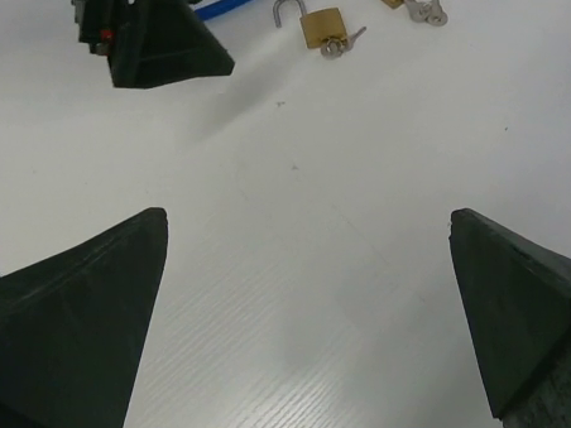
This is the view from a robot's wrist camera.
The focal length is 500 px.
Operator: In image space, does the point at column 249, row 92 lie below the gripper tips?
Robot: No.
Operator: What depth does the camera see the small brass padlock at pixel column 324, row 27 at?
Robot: Approx. 44.2 cm.
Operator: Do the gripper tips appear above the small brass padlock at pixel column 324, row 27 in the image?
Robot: No.
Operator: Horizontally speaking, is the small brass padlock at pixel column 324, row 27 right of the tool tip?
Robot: Yes.
